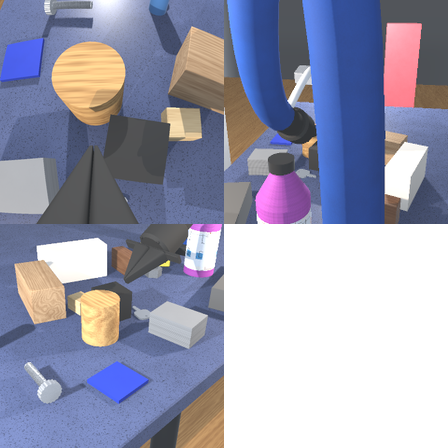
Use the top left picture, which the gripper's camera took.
How far the fingers are from the tile at (23, 60)? Answer: 0.166 m
What side-to-side motion aligns the claw with the cylinder at (90, 82)? Answer: left: 0.005 m
The cube at (136, 149) or the bolt — which is the hand nearer to? Answer: the cube
How far does the TCP still need to travel forward to reach the level of the cylinder at (90, 82)? Answer: 0.046 m
